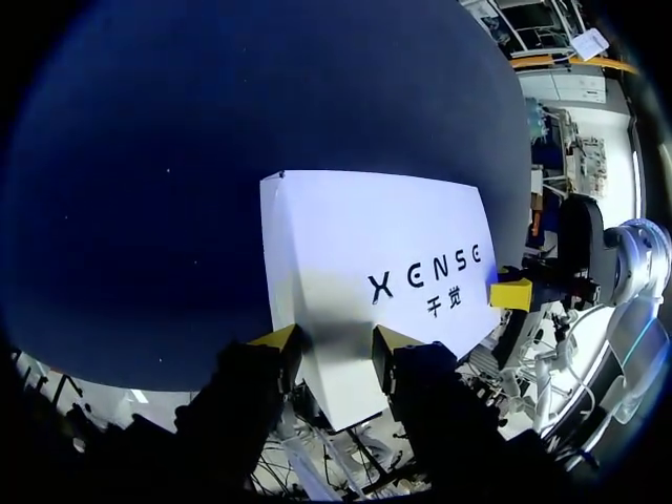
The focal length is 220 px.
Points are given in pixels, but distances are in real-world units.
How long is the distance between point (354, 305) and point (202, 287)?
0.343ft

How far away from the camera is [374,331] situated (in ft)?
0.321

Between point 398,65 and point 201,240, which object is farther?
point 398,65

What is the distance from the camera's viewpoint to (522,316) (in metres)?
0.843

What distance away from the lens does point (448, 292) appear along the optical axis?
0.132 meters

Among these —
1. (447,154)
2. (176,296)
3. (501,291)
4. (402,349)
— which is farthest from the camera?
(447,154)

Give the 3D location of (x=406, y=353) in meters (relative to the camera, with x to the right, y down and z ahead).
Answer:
(0.025, 0.038, 0.070)

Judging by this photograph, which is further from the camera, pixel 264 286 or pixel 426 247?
pixel 264 286

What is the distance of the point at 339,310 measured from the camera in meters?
0.096

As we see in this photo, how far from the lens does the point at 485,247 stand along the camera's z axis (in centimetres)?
16.8

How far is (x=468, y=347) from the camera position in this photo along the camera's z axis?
0.484 feet

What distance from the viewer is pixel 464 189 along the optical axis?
167 millimetres

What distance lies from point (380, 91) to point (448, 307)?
185 mm

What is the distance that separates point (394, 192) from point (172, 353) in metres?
0.198

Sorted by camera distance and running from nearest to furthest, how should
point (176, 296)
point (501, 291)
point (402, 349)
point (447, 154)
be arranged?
point (402, 349), point (176, 296), point (501, 291), point (447, 154)

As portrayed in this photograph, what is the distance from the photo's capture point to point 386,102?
0.545 ft

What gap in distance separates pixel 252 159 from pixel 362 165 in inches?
3.36

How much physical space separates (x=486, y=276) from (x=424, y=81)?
214 mm

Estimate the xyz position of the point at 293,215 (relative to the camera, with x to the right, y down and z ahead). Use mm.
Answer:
(-19, -13, 92)

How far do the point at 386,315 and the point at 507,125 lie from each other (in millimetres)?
480

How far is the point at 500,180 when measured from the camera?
301mm

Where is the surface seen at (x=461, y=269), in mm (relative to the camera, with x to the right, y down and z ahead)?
(90, 17, 142)
